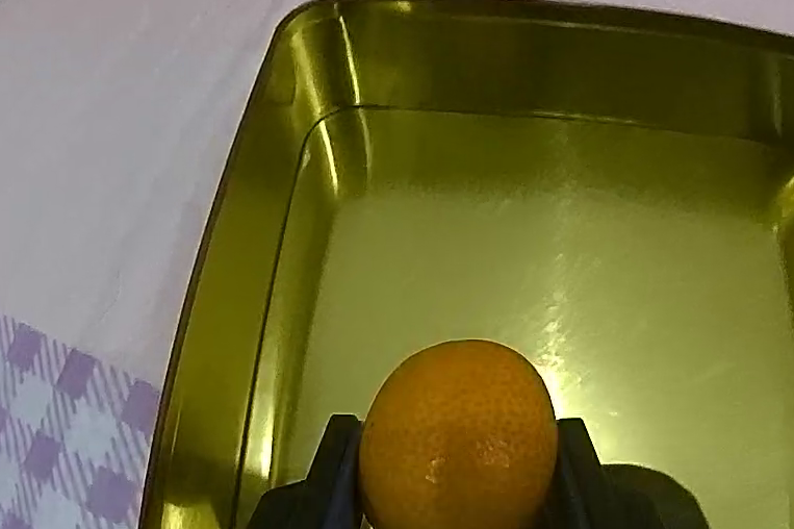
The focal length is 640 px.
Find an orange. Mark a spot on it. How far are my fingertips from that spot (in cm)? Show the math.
Where the fingertips would meet: pixel (451, 436), depth ~ 13.1 cm
Orange: pixel (459, 429), depth ~ 9.7 cm
Forward = object depth - fingertip depth = 9.7 - 13.1 = -3.4 cm
Right of the fingertips ~ 0.1 cm
Down from the fingertips ~ -1.0 cm
Distance = sqrt(forward**2 + right**2 + down**2) = sqrt((-3.4)**2 + 0.1**2 + (-1.0)**2) = 3.5 cm
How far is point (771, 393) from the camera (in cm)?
15.5
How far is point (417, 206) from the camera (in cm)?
17.9
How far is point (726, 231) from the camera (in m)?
0.175
